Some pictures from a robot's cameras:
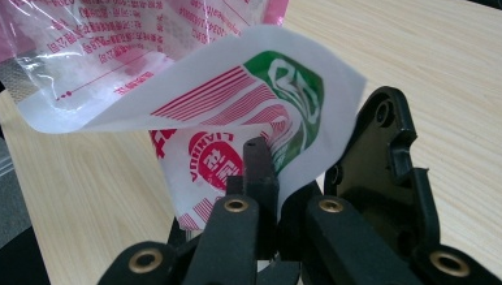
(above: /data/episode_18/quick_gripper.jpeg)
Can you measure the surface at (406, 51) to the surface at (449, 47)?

51 millimeters

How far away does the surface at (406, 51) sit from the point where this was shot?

357 millimeters

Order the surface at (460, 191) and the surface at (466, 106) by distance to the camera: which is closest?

the surface at (460, 191)

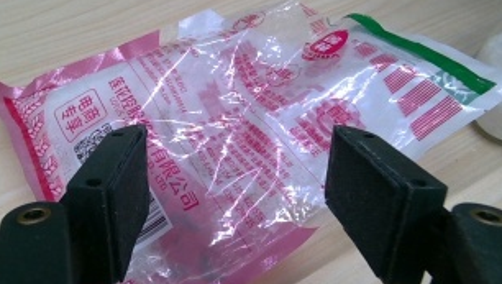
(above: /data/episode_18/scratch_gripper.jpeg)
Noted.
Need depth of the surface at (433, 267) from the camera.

78 millimeters

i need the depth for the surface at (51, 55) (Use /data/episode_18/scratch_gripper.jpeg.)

224 millimeters

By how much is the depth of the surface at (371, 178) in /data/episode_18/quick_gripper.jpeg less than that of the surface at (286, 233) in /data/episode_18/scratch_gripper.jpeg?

68 millimeters

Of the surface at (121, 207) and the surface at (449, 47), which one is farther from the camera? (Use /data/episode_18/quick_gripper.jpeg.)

the surface at (449, 47)

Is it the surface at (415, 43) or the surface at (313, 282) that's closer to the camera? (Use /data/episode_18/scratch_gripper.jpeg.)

the surface at (313, 282)

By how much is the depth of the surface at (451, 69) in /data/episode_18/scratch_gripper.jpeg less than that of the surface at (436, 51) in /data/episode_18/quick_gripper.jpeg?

166 millimeters

